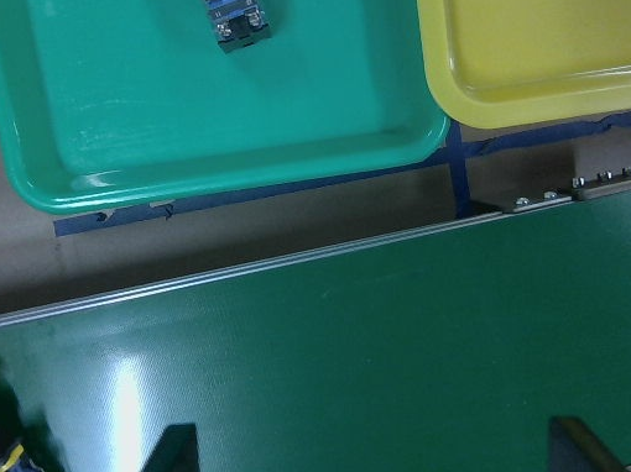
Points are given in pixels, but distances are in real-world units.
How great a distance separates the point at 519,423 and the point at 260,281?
0.512ft

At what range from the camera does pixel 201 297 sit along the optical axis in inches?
11.40

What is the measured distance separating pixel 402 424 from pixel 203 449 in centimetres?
10.5

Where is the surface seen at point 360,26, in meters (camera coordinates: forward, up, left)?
(0.333, 0.122, -0.026)

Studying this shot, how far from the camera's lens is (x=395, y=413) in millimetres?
302

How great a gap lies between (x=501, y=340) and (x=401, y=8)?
7.60 inches

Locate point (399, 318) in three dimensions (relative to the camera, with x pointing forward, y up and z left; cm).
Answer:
(29.4, -4.2, -4.3)

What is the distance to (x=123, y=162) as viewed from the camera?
34.2 centimetres

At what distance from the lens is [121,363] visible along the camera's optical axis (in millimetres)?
294

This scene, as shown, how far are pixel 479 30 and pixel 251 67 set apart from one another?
135 millimetres

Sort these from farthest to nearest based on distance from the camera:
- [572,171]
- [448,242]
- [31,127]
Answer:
[572,171] > [31,127] > [448,242]

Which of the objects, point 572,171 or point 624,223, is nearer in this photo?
point 624,223

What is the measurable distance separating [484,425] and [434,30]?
0.213 metres

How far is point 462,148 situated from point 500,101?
40 mm

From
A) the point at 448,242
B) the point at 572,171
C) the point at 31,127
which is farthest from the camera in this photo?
the point at 572,171

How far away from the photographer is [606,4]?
33.4cm

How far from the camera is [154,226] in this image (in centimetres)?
35.1

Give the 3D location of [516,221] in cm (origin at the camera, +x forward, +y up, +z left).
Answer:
(28.7, 0.7, -10.1)

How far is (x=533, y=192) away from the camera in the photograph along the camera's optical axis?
35.5cm

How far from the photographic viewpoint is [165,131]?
1.116ft

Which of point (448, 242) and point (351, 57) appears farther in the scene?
point (351, 57)

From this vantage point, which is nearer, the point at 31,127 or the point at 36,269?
the point at 31,127

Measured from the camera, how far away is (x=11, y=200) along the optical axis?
346 mm
